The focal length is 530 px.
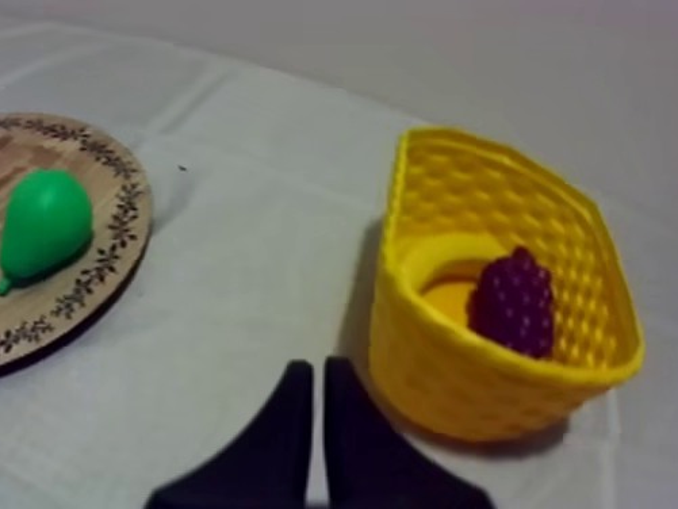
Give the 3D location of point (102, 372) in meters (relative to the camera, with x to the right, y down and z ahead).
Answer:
(-0.144, 0.072, 0.292)

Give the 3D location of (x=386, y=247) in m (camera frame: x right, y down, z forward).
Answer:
(0.025, -0.004, 0.279)

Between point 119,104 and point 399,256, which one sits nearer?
point 399,256

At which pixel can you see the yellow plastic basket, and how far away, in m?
[439,353], 0.258 m

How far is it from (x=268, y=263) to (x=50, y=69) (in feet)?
1.273

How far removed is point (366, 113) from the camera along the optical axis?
0.612m

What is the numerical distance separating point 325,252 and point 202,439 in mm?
188

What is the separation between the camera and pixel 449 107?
634mm

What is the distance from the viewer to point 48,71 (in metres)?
0.525

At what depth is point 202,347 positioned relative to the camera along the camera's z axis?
327 mm

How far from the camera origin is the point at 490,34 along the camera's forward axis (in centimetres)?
57.4

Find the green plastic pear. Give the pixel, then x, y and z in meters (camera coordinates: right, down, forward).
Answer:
(43, 228), at (-0.189, -0.017, 0.300)

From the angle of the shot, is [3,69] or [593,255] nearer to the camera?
[593,255]

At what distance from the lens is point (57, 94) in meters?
0.494

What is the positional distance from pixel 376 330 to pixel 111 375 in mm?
163

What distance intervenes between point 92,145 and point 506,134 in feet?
1.592

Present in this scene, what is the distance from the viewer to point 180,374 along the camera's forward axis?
1.010 feet

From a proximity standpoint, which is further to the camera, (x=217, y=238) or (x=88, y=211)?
(x=217, y=238)

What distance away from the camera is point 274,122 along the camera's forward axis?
0.545m
